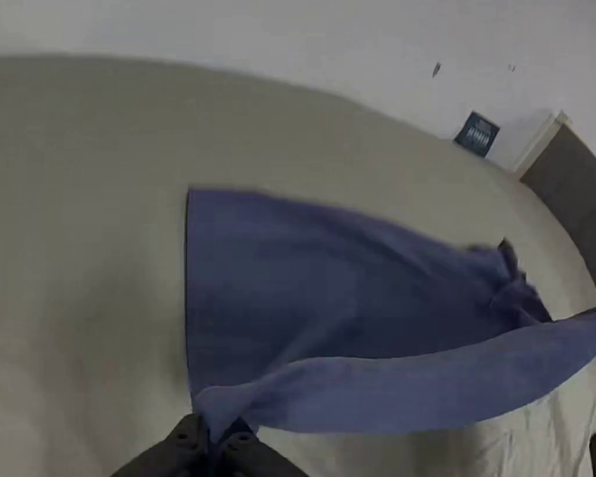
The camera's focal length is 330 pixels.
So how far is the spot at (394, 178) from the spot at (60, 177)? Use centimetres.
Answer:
Approximately 54.5 centimetres
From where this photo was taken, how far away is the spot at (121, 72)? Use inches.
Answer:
Approximately 22.1 inches
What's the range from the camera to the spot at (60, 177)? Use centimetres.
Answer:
Approximately 30.9 centimetres
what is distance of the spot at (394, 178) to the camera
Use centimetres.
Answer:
Approximately 61.4 centimetres
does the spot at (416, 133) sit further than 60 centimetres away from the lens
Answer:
Yes
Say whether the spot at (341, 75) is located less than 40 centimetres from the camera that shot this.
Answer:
No
